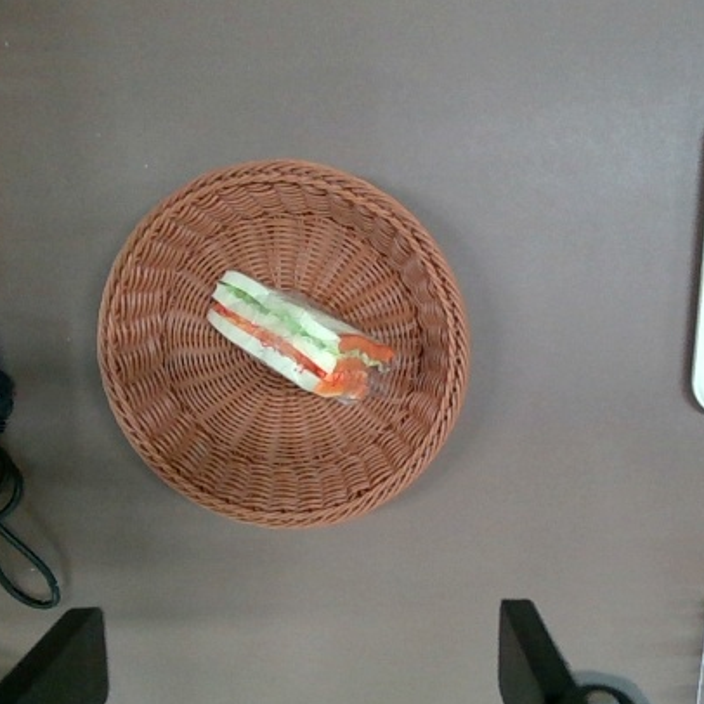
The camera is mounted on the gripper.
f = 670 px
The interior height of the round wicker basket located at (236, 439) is 4.3 cm.
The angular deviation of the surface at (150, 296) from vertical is 37°.
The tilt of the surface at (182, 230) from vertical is 36°.
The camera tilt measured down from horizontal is 79°.
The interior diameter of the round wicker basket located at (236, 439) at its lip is 27.7 cm.
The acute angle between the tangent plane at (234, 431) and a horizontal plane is 4°.
